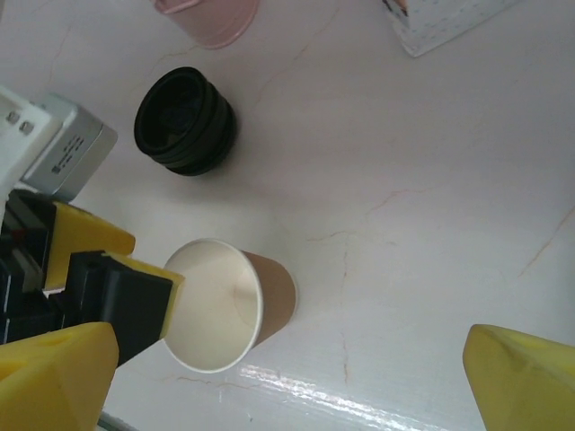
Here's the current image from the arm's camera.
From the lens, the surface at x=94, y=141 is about 171 mm away.
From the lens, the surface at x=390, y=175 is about 283 mm away.
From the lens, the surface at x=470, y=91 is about 266 mm away.
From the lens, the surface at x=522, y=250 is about 238 mm away.
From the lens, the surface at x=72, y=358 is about 77 mm away.
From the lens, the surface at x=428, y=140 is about 274 mm away.
